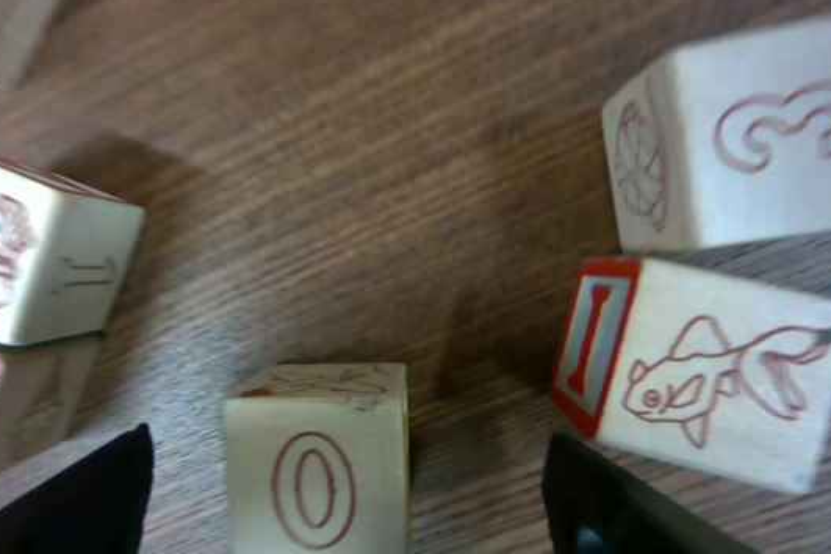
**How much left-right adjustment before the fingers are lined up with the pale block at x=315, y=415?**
left 0.2 inches

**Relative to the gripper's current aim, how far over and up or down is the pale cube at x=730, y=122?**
right 2.3 inches, up 2.4 inches

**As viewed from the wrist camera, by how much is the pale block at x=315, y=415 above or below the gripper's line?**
up 0.7 inches

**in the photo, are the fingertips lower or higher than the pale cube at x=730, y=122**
lower

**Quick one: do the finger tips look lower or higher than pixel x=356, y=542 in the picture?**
higher

